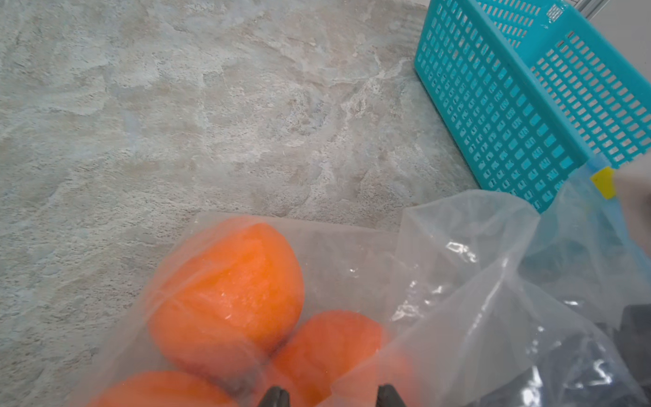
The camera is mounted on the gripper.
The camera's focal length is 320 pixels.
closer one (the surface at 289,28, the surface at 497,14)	the surface at 289,28
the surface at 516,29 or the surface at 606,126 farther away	the surface at 516,29
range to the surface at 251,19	35.2 cm
